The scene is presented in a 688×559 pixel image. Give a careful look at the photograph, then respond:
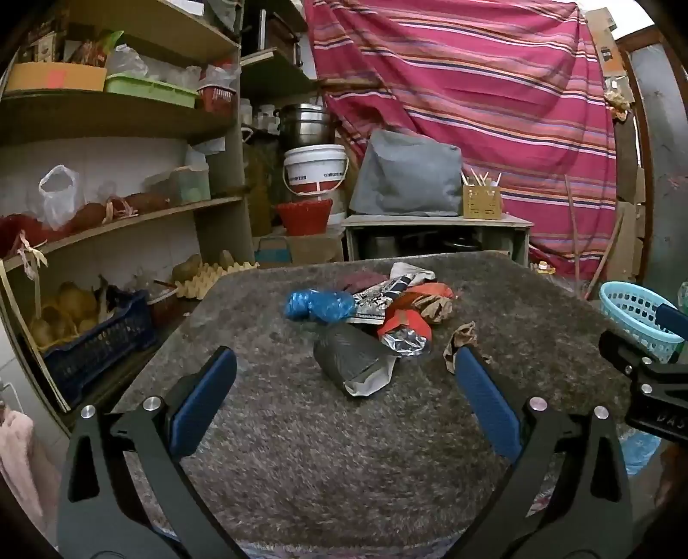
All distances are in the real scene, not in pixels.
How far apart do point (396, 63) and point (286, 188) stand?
884 millimetres

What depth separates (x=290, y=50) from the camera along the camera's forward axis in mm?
1000

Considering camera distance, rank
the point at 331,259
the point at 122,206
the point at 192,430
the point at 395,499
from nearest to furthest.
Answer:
1. the point at 192,430
2. the point at 395,499
3. the point at 122,206
4. the point at 331,259

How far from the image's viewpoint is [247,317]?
16.72 inches

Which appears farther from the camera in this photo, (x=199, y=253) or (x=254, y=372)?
(x=199, y=253)

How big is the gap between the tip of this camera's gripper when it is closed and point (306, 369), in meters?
0.187

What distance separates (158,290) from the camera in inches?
23.55

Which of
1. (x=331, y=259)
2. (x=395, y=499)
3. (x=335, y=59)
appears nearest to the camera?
(x=395, y=499)

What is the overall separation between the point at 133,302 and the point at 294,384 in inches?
17.67

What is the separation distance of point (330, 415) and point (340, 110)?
142.9cm

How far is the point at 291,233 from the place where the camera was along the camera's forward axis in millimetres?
1020

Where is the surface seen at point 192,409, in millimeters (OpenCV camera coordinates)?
(-49, 44, 68)

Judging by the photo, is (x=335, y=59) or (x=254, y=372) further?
(x=335, y=59)

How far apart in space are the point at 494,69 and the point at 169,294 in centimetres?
171.3

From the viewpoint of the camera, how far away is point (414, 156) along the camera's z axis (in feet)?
3.189

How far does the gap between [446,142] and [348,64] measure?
0.682 meters

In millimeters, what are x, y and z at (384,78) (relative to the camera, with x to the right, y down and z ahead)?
(208, -1012, 1093)

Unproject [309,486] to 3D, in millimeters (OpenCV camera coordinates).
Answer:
(-26, 158, 150)

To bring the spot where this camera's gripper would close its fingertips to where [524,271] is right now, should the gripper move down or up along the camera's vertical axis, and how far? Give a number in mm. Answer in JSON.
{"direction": "up", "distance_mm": 43}

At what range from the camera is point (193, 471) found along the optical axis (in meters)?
0.152

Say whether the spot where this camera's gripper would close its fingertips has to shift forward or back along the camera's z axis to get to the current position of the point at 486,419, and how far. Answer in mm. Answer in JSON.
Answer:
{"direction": "back", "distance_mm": 57}

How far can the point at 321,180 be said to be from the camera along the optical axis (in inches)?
44.56

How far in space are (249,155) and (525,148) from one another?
138.4cm

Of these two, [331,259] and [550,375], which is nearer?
[550,375]

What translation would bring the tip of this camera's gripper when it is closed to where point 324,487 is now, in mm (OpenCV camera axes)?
(-14, 123, 19)

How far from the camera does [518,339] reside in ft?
0.947

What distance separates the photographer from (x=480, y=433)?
17.5cm
